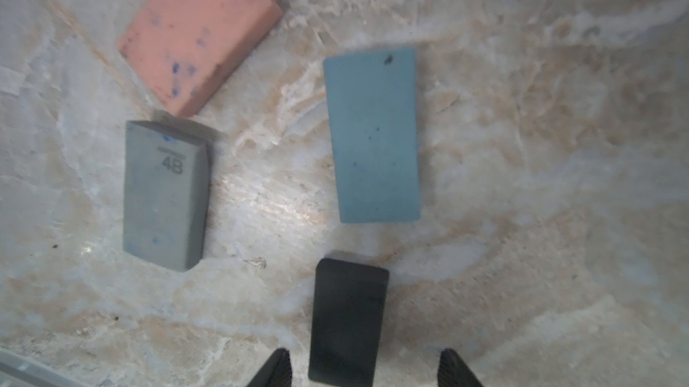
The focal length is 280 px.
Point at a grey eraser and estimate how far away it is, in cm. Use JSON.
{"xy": [167, 170], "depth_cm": 9.0}
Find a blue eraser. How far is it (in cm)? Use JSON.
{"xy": [369, 78], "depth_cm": 7.5}
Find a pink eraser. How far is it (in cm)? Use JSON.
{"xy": [208, 13], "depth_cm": 7.6}
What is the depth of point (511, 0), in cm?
7.5
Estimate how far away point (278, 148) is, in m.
0.09
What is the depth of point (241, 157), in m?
0.10
